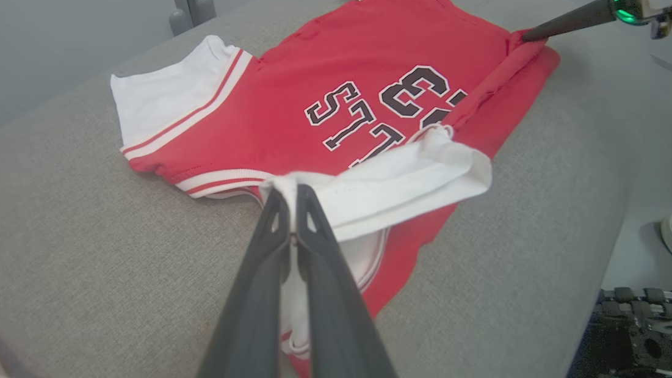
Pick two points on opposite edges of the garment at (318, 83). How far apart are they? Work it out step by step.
Actual size: about 44.2 cm
Edges: (119, 118), (543, 45)
Apparent size = sqrt((543 - 119)^2 + (118 - 45)^2) = 430 px
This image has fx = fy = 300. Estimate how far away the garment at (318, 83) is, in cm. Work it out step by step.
Depth = focal length * actual size / apparent size = 300 * 44.2 / 430 = 30.8 cm
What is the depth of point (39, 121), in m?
0.287
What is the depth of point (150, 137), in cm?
24.3
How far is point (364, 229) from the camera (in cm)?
11.9
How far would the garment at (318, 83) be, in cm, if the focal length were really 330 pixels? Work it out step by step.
Depth = focal length * actual size / apparent size = 330 * 44.2 / 430 = 33.9 cm
